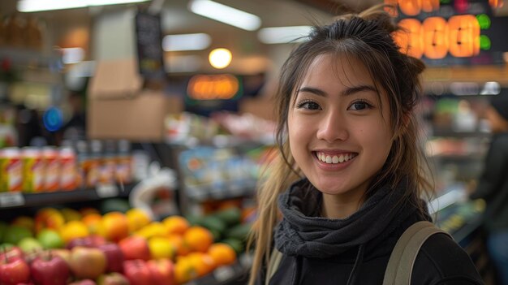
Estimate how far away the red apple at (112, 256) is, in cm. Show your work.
Edge pixels: (111, 243), (111, 272)
Physical span ≈ 13.6 cm
Apparent span = 272 - 243 = 29 px
Focal length ≈ 560 px
Distance from the camera = focal length · physical span / apparent span = 560 · 13.6 / 29 = 262.6 cm
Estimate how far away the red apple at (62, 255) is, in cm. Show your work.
Edge pixels: (51, 249), (69, 260)
Physical span ≈ 9.2 cm
Apparent span = √((69 - 51)² + (260 - 249)²) = 21 px
Distance from the camera = focal length · physical span / apparent span = 560 · 9.2 / 21 = 245.3 cm
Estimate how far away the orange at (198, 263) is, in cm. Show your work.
Edge pixels: (191, 253), (205, 274)
Physical span ≈ 15.4 cm
Apparent span = √((205 - 191)² + (274 - 253)²) = 25 px
Distance from the camera = focal length · physical span / apparent span = 560 · 15.4 / 25 = 345.0 cm
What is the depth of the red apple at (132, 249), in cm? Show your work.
Edge pixels: (120, 247), (149, 247)
Physical span ≈ 15.0 cm
Apparent span = 149 - 120 = 29 px
Distance from the camera = focal length · physical span / apparent span = 560 · 15.0 / 29 = 289.7 cm
